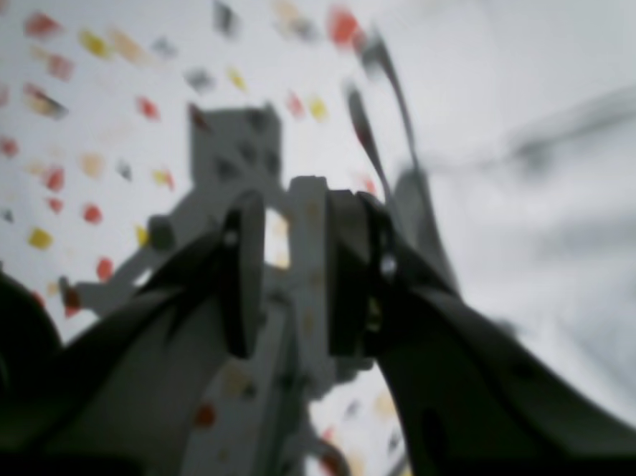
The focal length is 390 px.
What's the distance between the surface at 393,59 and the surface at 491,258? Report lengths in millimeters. 86
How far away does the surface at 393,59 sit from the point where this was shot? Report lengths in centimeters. 15.3
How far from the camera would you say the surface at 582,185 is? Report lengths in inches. 5.7
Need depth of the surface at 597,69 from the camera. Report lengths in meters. 0.142
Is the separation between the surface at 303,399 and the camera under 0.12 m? No
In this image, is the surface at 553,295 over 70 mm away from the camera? Yes
